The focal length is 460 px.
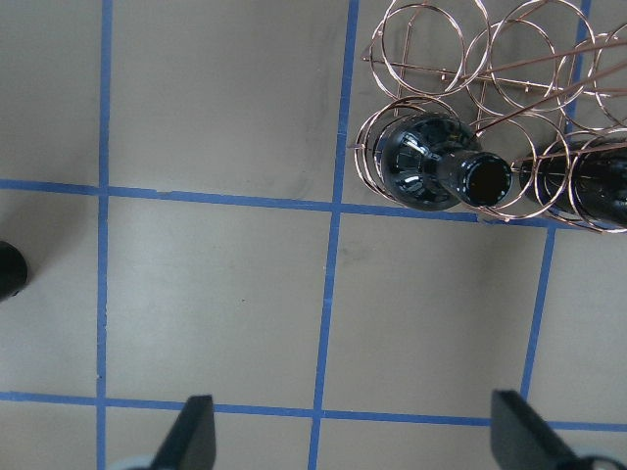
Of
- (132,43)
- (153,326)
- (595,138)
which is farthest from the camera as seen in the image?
(153,326)

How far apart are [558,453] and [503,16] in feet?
1.518

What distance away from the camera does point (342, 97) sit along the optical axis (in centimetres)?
46.6

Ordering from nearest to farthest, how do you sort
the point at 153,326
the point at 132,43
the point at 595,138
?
the point at 595,138 → the point at 132,43 → the point at 153,326

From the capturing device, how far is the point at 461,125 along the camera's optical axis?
1.047 feet

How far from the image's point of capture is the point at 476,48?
0.464 metres

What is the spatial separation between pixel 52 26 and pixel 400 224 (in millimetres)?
403

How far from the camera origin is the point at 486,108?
0.475 m

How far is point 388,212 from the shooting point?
0.486 meters

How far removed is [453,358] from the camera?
0.515 meters

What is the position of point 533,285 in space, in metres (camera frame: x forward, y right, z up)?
(0.505, 0.241, -0.056)

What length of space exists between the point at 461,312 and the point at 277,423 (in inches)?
9.60

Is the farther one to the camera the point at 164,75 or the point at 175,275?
the point at 175,275

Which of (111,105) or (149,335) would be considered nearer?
(111,105)

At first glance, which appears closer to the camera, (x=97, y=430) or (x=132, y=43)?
(x=132, y=43)

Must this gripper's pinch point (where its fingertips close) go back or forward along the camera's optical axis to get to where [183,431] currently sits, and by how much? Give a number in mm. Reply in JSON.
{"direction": "back", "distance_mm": 39}

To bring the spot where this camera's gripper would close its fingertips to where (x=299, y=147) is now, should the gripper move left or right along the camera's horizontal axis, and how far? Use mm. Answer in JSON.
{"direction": "left", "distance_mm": 29}

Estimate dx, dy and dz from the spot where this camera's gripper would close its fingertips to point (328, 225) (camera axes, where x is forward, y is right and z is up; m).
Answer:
(0.327, 0.002, 0.068)

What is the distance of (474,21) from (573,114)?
143mm

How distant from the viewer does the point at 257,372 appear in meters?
0.512

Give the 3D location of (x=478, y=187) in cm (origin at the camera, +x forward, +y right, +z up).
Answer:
(23.1, 8.3, 2.4)

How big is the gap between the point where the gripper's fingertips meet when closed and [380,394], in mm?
385

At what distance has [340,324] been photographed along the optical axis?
505 millimetres

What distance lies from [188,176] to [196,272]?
0.337ft

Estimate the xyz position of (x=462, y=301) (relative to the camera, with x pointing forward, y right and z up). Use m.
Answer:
(0.505, 0.163, -0.073)

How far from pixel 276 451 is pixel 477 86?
0.461m

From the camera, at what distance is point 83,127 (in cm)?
46.4
